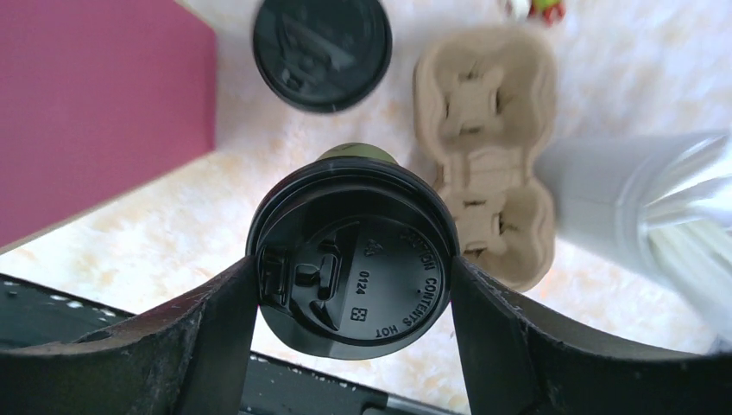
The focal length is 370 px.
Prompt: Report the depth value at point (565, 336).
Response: 2.8 in.

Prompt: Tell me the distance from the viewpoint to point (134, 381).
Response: 2.4 in.

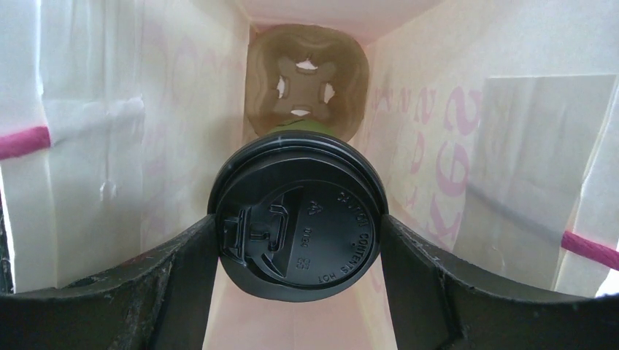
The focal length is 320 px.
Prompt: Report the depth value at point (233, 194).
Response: 5.3 in.

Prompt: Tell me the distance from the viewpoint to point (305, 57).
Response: 9.2 in.

